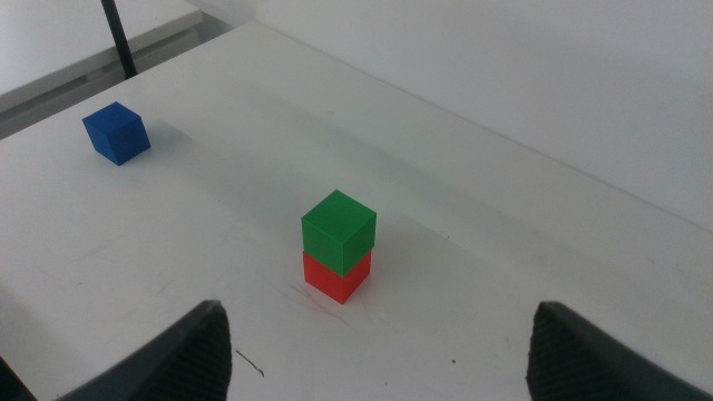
> Am I right that the blue cube at [115, 124] is wider than 10 cm? Return a boolean.
false
> How far away from the viewer does the green cube at [340, 222] sit? Tell me briefly.
It's 45.2 cm away.
> Determine the physical width of the green cube at [340, 222]. Tell me briefly.
Probably around 6.9 cm.
> Now find how far the green cube at [340, 222] is from the blue cube at [115, 124]. Tell me briefly.
It's about 33.6 cm.
